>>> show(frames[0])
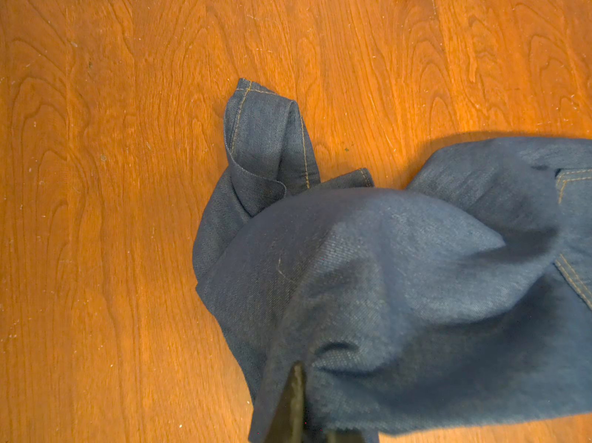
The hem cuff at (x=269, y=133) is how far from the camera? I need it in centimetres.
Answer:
25.2
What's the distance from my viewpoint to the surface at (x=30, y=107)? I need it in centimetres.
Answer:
26.1
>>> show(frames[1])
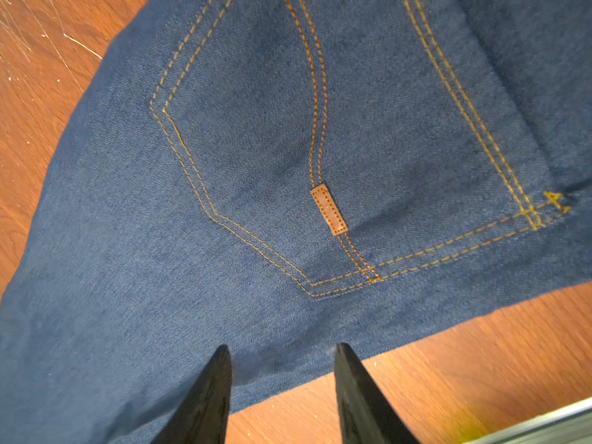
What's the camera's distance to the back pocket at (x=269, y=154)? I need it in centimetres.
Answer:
13.3
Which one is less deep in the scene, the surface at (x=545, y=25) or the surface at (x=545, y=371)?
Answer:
surface at (x=545, y=25)
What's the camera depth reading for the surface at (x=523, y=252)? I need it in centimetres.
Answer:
11.0
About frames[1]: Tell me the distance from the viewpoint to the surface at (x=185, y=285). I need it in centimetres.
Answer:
18.6
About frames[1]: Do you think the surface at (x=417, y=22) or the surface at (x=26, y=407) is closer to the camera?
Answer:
surface at (x=417, y=22)
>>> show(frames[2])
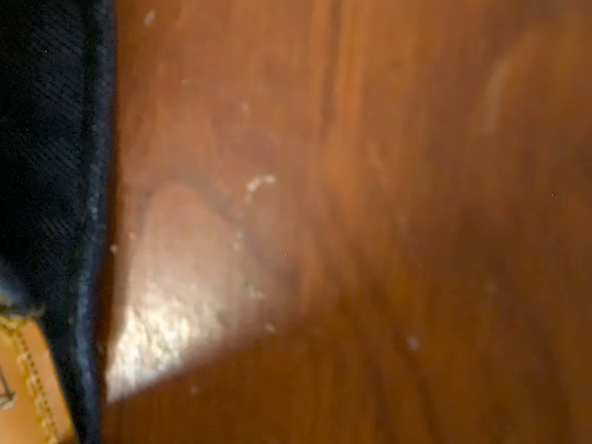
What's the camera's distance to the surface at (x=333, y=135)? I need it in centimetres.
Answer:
6.7
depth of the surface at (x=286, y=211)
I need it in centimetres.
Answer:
7.1
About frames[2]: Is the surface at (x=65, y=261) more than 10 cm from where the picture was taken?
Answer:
no
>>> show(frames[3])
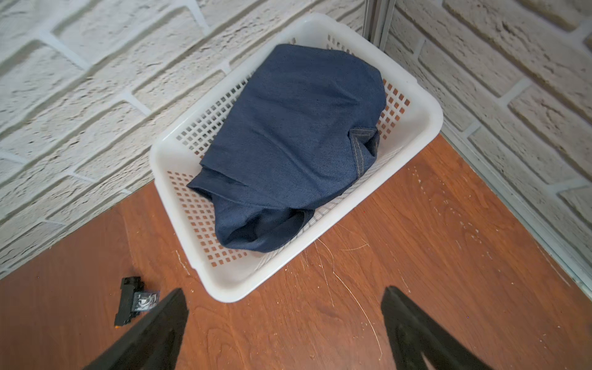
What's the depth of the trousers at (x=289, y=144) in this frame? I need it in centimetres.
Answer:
29.0
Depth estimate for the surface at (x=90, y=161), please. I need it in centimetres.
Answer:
35.8
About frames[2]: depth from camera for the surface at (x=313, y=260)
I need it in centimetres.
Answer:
7.2
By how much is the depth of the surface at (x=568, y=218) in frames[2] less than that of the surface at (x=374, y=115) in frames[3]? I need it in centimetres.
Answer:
21.1
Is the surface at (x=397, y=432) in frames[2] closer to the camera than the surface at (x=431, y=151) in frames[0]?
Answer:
yes
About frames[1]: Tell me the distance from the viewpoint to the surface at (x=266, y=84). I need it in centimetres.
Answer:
11.7
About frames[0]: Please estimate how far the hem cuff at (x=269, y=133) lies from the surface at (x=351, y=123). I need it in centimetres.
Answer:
8.8
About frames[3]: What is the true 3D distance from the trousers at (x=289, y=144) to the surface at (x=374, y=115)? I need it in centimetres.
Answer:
11.9
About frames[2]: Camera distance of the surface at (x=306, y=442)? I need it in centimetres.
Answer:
8.0
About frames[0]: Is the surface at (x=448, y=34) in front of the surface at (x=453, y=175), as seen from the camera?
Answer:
no
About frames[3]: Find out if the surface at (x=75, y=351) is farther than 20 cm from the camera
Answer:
yes
